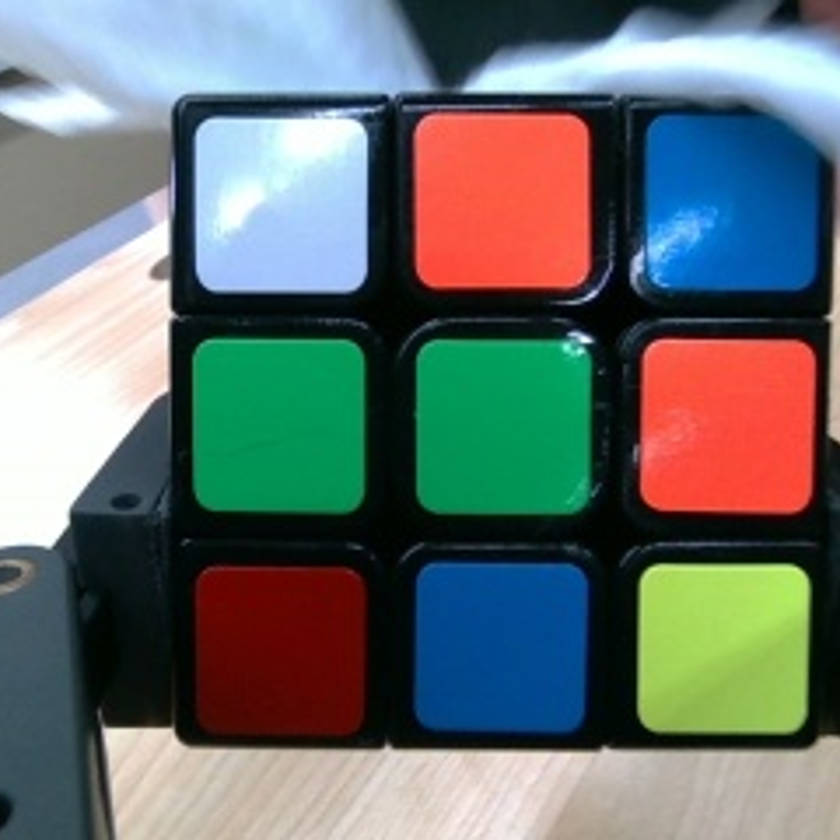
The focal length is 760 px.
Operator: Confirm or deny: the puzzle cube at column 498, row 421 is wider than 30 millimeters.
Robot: Yes.
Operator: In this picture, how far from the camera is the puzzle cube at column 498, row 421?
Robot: 72 millimeters.
